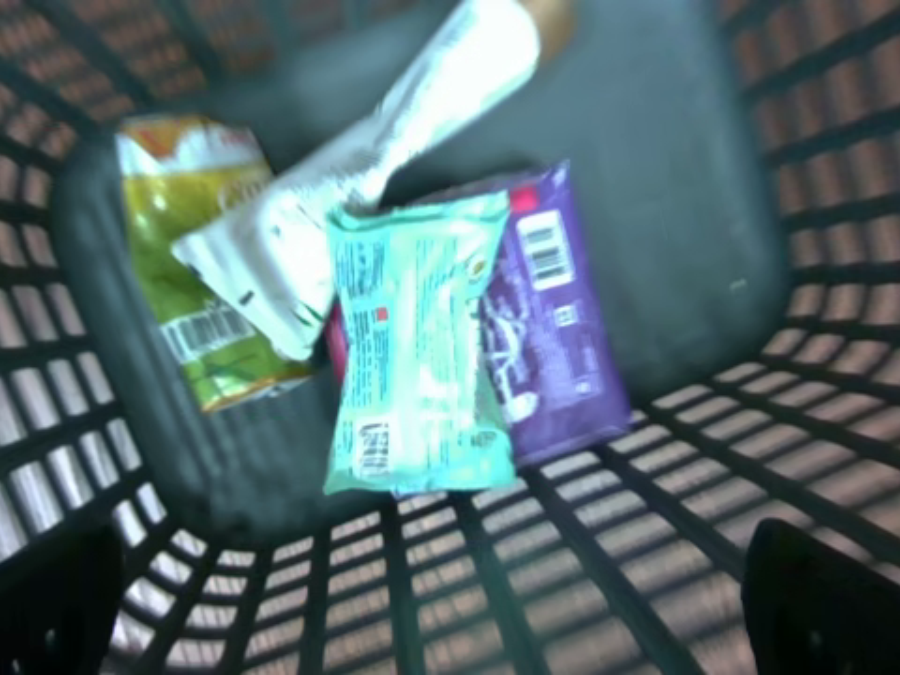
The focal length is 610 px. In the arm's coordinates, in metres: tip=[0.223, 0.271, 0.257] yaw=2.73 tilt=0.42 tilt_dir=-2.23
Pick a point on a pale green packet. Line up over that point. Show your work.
Pale green packet: pixel (422, 441)
Where the gripper would land: (378, 397)
Error right in the picture ≈ 0.018 m
Error up in the picture ≈ -0.018 m
Picture right, in the arm's axes = (cos(yaw), sin(yaw)) = (cos(2.73), sin(2.73)) = (-0.916, 0.400)
Picture up, in the arm's axes = (-sin(yaw), cos(yaw)) = (-0.400, -0.916)
Move = error right × picture right + error up × picture up = 0.018 × (-0.916, 0.400) + (-0.018) × (-0.400, -0.916) = (-0.009, 0.024) m
New position = tip + move = (0.223, 0.271) + (-0.009, 0.024) = (0.214, 0.295) m
Length of the move = √((-0.009)² + 0.024²) = 0.026 m
Already lined up (within 0.02 m)? 0.026 ≥ 0.02, so no
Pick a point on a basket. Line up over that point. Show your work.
Basket: pixel (784, 132)
Where the gripper would land: (378, 397)
Error right in the picture ≈ 0.198 m
Error up in the picture ≈ 0.126 m
Picture right, in the arm's axes = (cos(yaw), sin(yaw)) = (cos(2.73), sin(2.73)) = (-0.916, 0.400)
Picture up, in the arm's axes = (-sin(yaw), cos(yaw)) = (-0.400, -0.916)
Move = error right × picture right + error up × picture up = 0.198 × (-0.916, 0.400) + 0.126 × (-0.400, -0.916) = (-0.232, -0.036) m
New position = tip + move = (0.223, 0.271) + (-0.232, -0.036) = (-0.009, 0.235) m
Length of the move = √((-0.232)² + (-0.036)²) = 0.235 m
Already lined up (within 0.02 m)? 0.235 ≥ 0.02, so no
